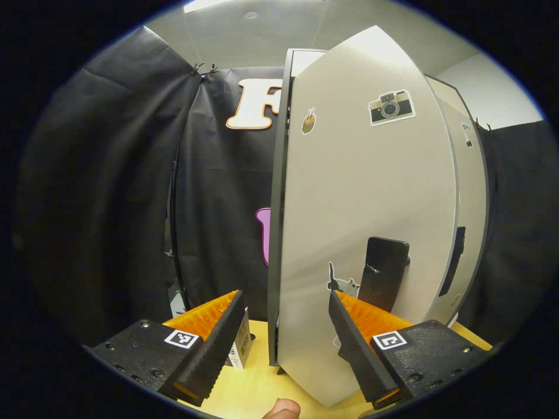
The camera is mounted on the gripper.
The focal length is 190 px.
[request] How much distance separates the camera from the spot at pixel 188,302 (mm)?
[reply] 652 mm.
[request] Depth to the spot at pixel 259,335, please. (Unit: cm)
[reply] 61.2 cm.
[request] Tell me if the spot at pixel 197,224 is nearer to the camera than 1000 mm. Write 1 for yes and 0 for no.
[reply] 1
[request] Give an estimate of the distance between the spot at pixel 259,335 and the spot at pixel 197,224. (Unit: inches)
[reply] 22.9 in.
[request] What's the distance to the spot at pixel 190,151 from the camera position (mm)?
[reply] 638 mm.
